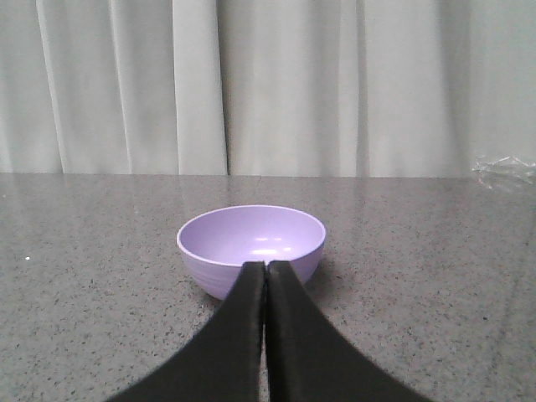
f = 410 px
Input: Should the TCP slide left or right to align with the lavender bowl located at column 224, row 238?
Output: left
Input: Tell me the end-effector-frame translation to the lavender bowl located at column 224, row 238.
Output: left by 1.6 inches, down by 5.0 inches, forward by 10.6 inches
